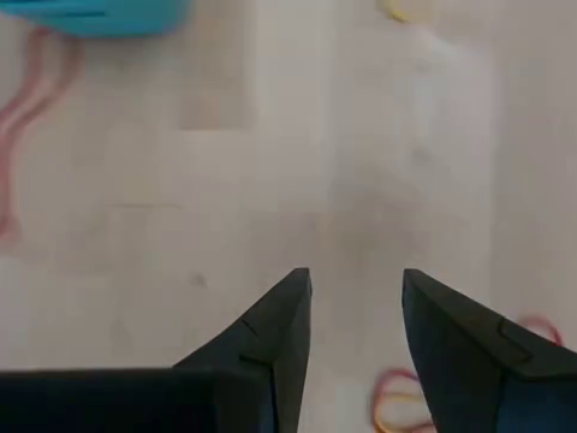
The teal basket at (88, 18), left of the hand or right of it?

left

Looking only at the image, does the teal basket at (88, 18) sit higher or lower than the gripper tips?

higher

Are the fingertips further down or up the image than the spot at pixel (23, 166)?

down

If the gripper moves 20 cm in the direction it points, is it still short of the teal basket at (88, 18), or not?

no

